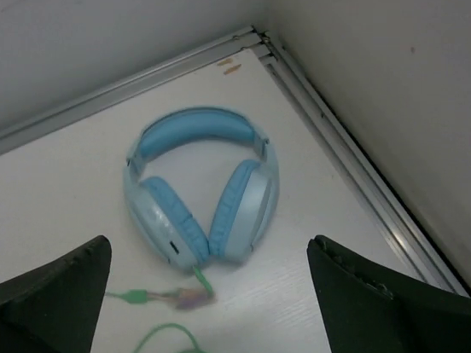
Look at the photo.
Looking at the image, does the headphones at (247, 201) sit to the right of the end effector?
Yes.
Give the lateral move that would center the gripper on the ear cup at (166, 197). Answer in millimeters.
left: 42
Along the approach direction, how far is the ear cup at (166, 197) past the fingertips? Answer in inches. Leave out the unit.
5.7
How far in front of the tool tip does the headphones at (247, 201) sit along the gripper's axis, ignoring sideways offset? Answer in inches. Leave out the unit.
5.4
